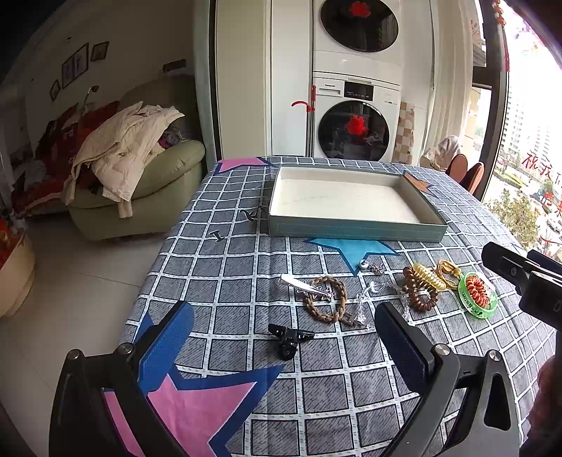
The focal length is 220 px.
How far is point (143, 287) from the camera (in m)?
0.235
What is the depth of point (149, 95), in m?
1.033
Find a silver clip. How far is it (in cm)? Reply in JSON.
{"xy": [285, 278], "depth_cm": 24.5}
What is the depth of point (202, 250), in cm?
29.8
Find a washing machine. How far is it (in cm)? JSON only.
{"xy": [355, 111], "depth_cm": 116.9}
